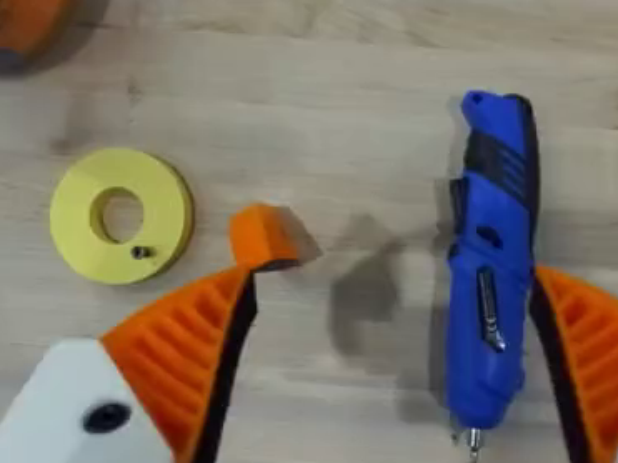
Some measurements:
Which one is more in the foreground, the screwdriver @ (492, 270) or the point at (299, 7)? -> the screwdriver @ (492, 270)
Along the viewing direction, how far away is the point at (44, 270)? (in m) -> about 0.435 meters
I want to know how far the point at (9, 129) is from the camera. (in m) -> about 0.441 meters
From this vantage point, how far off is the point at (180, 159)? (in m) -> about 0.423 meters
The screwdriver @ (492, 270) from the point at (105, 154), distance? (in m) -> about 0.258 meters
